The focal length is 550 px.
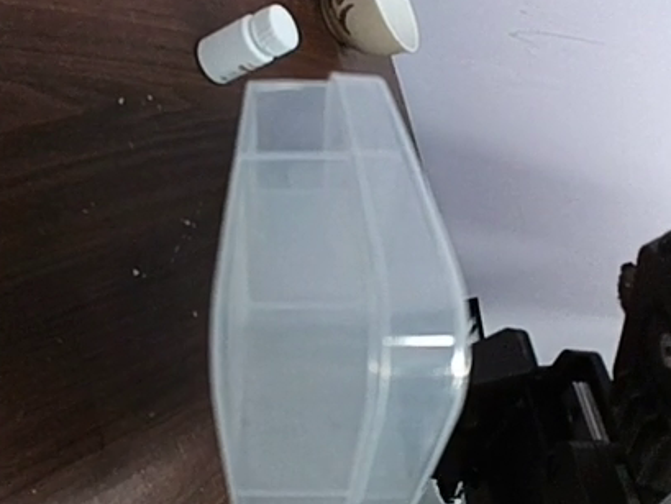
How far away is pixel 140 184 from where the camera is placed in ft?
0.881

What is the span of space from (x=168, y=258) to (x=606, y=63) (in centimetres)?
57.9

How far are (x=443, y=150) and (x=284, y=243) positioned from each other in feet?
2.250

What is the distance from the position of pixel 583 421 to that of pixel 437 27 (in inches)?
25.02

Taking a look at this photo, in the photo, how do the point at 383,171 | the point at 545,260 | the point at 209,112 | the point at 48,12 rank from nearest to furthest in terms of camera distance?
the point at 383,171 < the point at 48,12 < the point at 209,112 < the point at 545,260

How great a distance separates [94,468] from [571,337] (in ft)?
2.065

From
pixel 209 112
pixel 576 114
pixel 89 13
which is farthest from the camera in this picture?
pixel 576 114

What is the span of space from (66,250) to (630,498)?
0.230m

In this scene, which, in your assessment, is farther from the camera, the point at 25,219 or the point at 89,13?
the point at 89,13

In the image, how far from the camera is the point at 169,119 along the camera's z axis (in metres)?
0.296

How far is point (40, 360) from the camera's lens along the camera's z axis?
200 mm

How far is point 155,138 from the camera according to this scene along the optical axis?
0.283 meters

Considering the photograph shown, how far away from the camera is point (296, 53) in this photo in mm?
440

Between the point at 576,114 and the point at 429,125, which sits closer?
the point at 576,114

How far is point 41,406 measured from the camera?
0.640ft

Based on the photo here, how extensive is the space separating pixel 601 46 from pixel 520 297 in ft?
1.113

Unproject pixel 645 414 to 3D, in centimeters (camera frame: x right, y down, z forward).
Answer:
(6.7, 3.4, 10.2)

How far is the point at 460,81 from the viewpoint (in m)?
0.684

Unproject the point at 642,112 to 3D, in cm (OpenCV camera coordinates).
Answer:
(37.5, -17.1, 59.1)

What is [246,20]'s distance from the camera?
31.0cm

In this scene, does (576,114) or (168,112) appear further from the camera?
(576,114)

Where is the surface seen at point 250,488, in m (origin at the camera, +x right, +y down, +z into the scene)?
(-0.009, 0.027, 0.058)

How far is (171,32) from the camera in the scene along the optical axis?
30.9 centimetres
